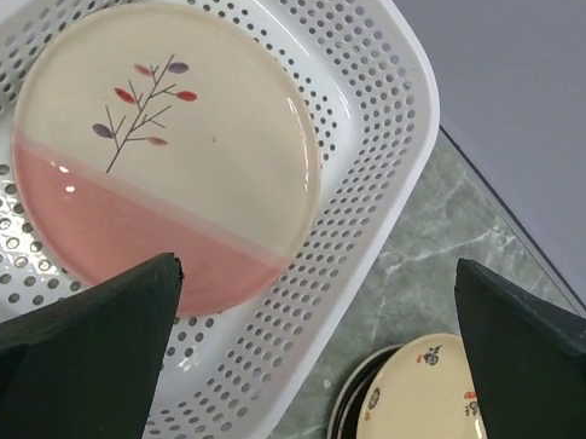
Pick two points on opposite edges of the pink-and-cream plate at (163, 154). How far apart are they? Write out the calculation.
Actual size ≈ 20.9 cm
Opposite edges: (17, 103), (316, 206)
Size in the image = sqrt((316 - 17)^2 + (206 - 103)^2) = 316 px
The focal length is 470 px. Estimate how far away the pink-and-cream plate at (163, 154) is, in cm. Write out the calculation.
Depth = focal length * actual size / size in the image = 470 * 20.9 / 316 = 31.1 cm
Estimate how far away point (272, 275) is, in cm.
35.2
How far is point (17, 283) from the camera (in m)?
0.276
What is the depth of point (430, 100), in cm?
37.5
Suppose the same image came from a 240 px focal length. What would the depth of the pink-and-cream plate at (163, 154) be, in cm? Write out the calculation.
Depth = focal length * actual size / size in the image = 240 * 20.9 / 316 = 15.9 cm
